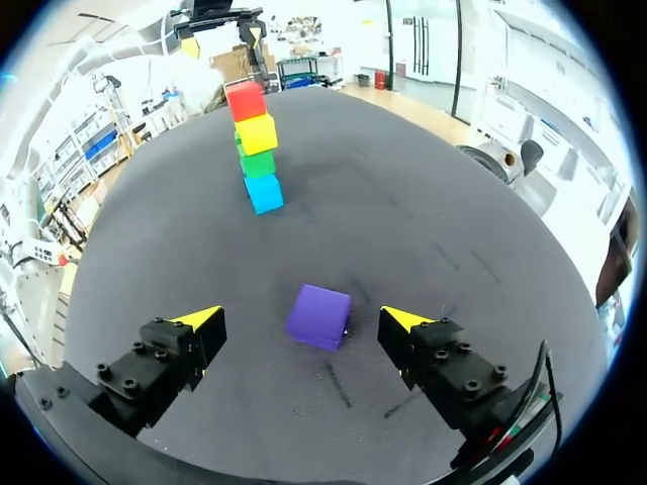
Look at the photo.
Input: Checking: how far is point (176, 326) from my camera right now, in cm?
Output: 6.8 centimeters from the camera.
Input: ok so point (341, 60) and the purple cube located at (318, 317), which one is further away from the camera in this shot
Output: Point (341, 60), I'd say.
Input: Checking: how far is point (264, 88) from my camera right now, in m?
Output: Estimated at 2.047 meters.
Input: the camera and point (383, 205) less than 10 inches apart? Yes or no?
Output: Yes.
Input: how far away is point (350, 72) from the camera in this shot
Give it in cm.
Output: Somewhere near 375.1 centimeters.
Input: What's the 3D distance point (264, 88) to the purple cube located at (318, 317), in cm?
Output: About 268.3 centimeters.
